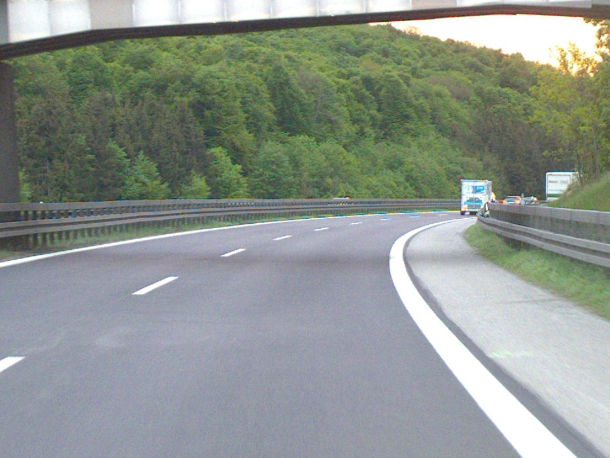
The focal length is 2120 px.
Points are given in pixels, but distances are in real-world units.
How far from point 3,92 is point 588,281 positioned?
20112mm

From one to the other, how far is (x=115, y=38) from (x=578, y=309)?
24.5 meters

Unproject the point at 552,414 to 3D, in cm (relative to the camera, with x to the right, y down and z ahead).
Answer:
(170, 127, 1461)

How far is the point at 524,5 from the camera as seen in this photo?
45.0 metres

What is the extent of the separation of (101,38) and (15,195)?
4139 mm

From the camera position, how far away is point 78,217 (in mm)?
56504

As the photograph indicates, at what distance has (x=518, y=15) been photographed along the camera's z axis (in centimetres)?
4939

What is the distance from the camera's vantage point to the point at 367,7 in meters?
45.4

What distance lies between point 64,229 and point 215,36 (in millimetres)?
5887

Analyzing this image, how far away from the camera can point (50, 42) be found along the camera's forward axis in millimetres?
47814

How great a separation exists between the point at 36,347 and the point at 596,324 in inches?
280

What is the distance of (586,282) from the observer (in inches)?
1232

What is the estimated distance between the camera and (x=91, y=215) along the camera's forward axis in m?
58.9

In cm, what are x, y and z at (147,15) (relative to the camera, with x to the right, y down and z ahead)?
(-341, -461, 4600)

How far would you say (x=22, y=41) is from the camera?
46481mm

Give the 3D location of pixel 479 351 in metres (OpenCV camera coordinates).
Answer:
(1.67, 1.16, 20.28)

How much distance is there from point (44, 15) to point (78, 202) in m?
9.52

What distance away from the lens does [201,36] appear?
166 feet
